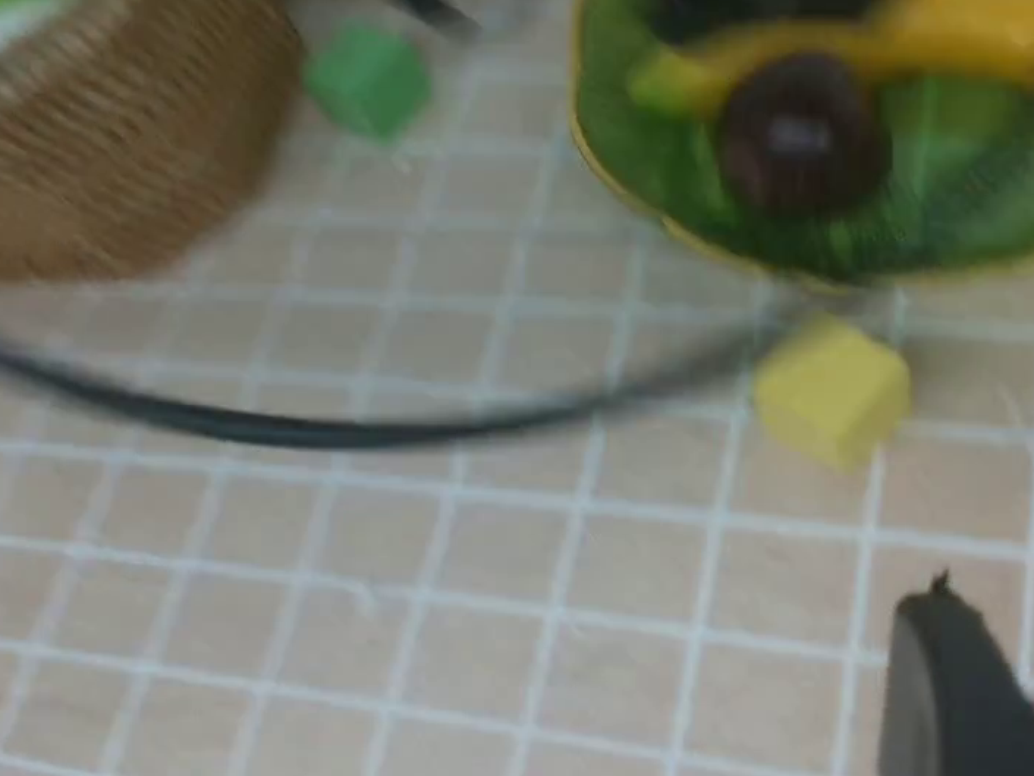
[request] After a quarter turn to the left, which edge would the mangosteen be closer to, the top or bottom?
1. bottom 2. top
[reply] 2.
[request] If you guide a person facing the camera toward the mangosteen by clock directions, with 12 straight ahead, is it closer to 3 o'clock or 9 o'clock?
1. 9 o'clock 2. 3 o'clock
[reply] 1.
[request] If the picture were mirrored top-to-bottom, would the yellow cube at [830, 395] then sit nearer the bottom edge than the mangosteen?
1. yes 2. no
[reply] 2.
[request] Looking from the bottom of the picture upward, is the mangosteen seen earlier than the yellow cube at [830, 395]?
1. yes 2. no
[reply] 2.
